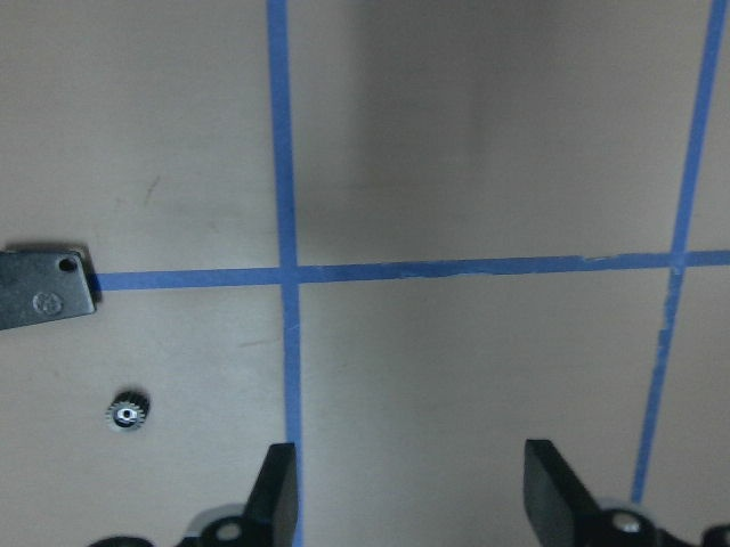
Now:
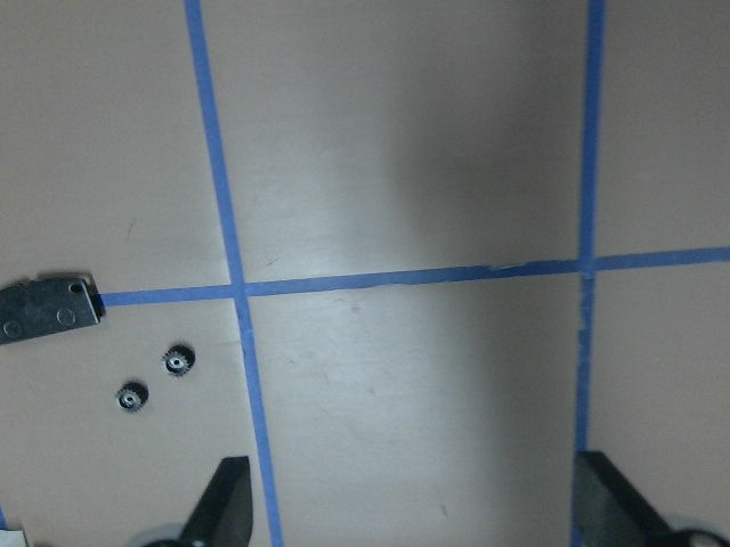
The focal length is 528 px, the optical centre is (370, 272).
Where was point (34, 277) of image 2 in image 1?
[3, 247]
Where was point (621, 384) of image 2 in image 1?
[691, 388]
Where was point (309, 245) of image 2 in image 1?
[383, 223]
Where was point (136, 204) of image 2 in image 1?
[162, 156]
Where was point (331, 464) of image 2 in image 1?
[376, 486]
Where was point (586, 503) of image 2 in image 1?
on the gripper
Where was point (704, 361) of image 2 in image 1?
out of view
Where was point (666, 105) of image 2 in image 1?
out of view
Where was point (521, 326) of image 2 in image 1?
[604, 325]
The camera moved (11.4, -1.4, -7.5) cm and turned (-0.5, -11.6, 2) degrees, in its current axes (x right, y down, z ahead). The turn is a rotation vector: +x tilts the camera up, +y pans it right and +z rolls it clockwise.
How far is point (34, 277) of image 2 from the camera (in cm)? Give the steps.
Same point in image 1: (3, 247)
Lens distortion: small
With the camera's turn undone = (3, 247) rotated by (0.5, 11.6, -2) degrees = (143, 255)
Parallax in x = 143 - 34 = 109 px
Pixels from centre = 143 - 370 = -227 px
Depth = (focal length * move right - pixels from centre * move ahead) / parallax = (528 * 11.4 - (-227) * (-7.5)) / 109 = (6019.2 - 1702.5) / 109 = 4316.7 / 109 = 39.6 cm
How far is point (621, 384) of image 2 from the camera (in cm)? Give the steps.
Same point in image 1: (691, 388)
Lens distortion: small
With the camera's turn undone = (691, 388) rotated by (0.5, 11.6, -2) degrees = (864, 387)
Parallax in x = 864 - 621 = 243 px
Pixels from centre = 864 - 370 = 494 px
Depth = (focal length * move right - pixels from centre * move ahead) / parallax = (528 * 11.4 - 494 * (-7.5)) / 243 = (6019.2 - (-3705)) / 243 = 9724.2 / 243 = 40.0 cm
